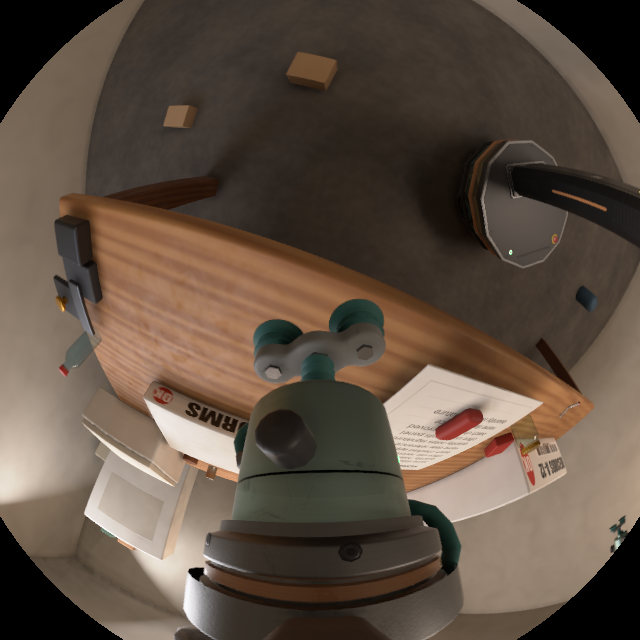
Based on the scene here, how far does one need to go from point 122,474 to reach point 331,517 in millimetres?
2556

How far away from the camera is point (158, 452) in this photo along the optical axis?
25.17 inches

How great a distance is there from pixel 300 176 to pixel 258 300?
30.07 inches

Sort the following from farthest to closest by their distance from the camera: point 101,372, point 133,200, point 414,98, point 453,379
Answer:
point 101,372 → point 414,98 → point 133,200 → point 453,379

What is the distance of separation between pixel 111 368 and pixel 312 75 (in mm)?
1287

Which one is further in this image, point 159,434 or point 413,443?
point 159,434

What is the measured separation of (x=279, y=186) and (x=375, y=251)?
529 mm

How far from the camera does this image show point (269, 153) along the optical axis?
76.9 cm

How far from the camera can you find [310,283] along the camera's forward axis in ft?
1.018

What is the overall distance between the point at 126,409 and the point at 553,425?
2045 millimetres

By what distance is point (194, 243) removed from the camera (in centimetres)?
28.3

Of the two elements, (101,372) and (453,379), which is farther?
(101,372)

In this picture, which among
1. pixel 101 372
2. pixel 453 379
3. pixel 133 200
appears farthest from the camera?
pixel 101 372

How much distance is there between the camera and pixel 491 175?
1.701 ft

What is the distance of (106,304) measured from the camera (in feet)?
1.210

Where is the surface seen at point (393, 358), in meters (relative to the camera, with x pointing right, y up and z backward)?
(0.130, -0.068, -0.381)

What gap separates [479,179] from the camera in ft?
1.903

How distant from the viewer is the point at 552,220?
0.535m

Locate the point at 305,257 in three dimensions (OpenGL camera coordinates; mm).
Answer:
(-20, 87, -307)

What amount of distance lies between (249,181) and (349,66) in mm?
701

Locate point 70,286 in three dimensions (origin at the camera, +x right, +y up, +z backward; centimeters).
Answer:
(-58.2, 7.8, -28.9)

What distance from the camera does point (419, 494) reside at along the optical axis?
0.976 metres

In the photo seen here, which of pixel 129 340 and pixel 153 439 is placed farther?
pixel 153 439
